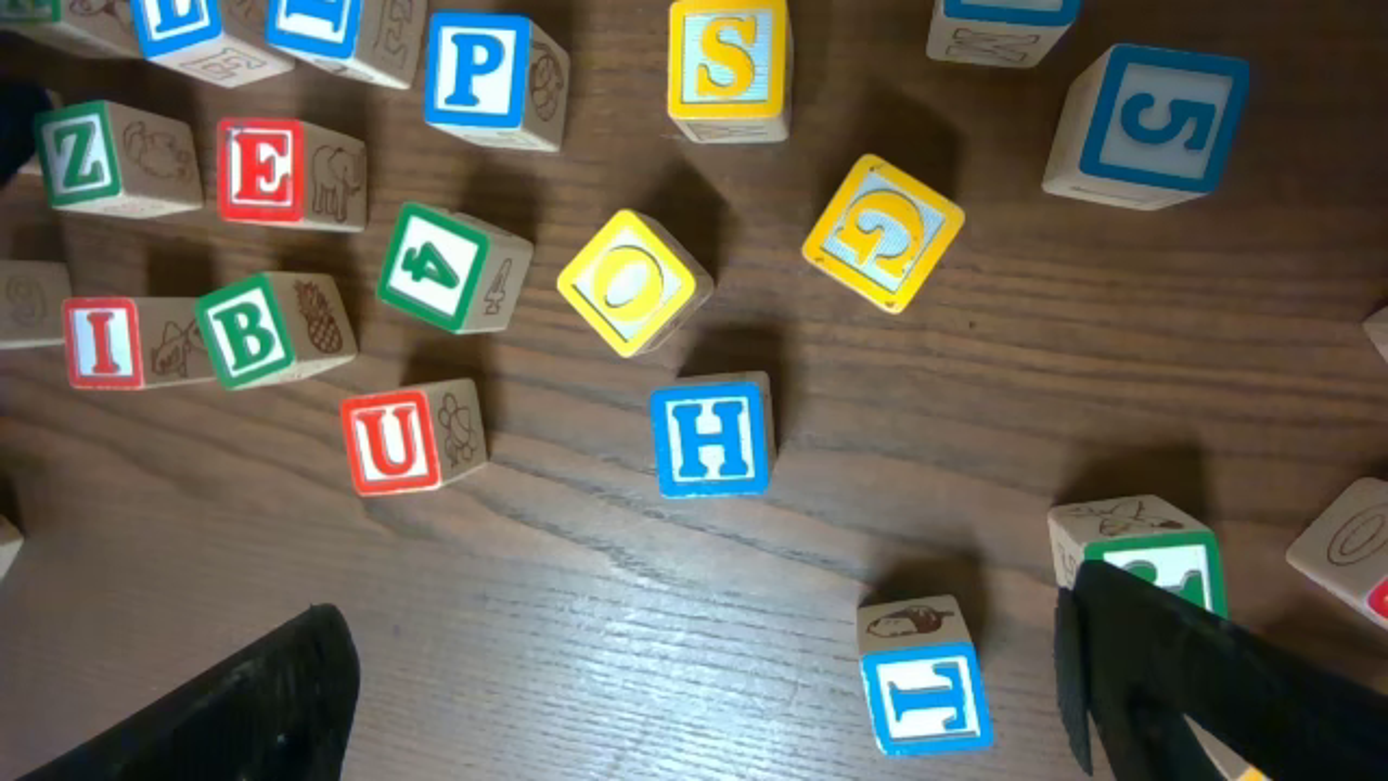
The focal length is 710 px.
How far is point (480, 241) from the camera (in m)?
0.198
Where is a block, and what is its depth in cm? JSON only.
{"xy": [1154, 100], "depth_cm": 16.0}
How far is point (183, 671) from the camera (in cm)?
27.7
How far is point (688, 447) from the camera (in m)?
0.192
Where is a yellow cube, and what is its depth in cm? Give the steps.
Location: (890, 224)
Edges: (848, 285), (917, 182)
Span in pixels = sqrt((917 - 848)^2 + (285 - 182)^2) = 124 px
Physical span: about 3.0 cm
Distance from the camera = focal length * physical span / span in pixels = 710 * 3.0 / 124 = 17.2 cm
